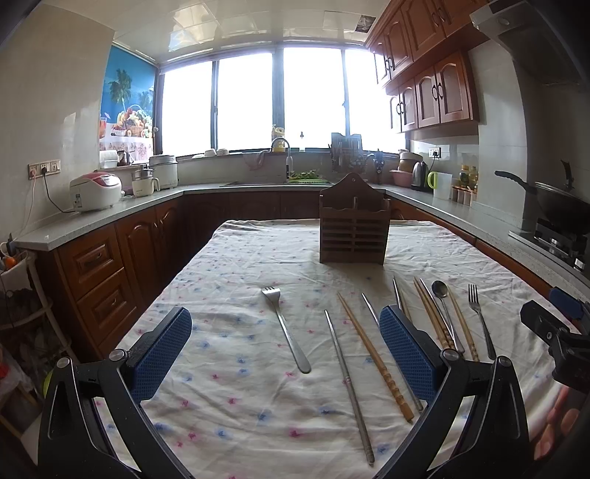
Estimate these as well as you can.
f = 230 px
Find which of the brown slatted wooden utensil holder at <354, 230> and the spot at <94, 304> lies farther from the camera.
The spot at <94, 304>.

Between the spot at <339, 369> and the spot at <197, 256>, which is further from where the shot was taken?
The spot at <197, 256>.

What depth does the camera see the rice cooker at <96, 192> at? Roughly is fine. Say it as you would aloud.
Eighty-nine centimetres.

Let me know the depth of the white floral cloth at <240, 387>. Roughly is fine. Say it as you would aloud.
Nineteen centimetres.

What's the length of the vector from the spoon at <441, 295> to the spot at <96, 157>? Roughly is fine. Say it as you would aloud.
One hundred ninety-four centimetres.

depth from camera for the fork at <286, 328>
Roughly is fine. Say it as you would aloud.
Twenty-eight centimetres.

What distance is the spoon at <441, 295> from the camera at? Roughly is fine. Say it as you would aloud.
Thirty-two centimetres.

